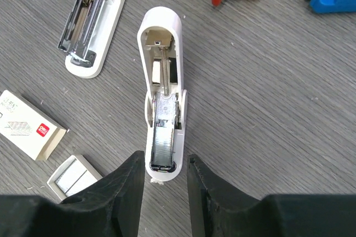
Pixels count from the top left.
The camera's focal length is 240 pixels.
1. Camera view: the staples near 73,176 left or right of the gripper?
Left.
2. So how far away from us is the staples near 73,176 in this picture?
17.9 centimeters.
